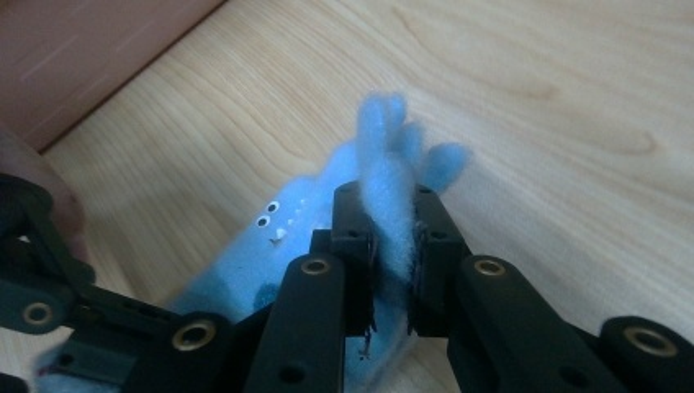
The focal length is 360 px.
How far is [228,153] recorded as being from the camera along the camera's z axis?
18.7 cm

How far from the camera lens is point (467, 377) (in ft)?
0.21

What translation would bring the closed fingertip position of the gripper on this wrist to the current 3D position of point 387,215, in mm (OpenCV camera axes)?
(1, -2, -25)

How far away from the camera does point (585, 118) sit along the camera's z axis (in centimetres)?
14.5

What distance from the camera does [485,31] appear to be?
17.5 centimetres

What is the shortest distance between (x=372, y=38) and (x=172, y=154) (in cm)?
12.7

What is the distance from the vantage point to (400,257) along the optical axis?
0.08m

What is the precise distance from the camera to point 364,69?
0.19 m

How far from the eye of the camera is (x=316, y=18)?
0.21 metres

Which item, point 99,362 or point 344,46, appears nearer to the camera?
point 99,362

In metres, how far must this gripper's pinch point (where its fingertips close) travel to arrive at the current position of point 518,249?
0.06

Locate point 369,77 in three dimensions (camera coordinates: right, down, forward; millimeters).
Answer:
(12, -61, 183)

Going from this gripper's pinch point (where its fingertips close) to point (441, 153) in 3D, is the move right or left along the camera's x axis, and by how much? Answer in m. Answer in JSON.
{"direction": "right", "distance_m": 0.031}

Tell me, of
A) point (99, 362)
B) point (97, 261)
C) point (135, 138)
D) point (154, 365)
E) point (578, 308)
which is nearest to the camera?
point (154, 365)

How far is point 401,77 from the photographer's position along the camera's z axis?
177 millimetres

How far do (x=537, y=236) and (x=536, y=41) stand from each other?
95 mm

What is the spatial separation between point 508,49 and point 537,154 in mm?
58

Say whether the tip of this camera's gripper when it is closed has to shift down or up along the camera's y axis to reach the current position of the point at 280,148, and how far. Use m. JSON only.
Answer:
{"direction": "up", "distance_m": 0.031}

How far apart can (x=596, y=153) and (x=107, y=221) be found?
0.23 m

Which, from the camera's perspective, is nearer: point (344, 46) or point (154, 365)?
point (154, 365)

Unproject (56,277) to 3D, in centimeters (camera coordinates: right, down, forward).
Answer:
(-6.6, 1.9, 8.0)

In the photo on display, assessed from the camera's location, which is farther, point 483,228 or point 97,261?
point 97,261

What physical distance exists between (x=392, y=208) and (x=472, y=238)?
0.209 ft

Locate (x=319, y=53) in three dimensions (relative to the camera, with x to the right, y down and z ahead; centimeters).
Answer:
(-1.5, -8.0, 19.9)

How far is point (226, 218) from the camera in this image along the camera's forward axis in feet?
0.56

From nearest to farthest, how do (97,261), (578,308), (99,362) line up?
(99,362) < (578,308) < (97,261)

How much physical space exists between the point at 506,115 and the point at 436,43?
0.06 metres
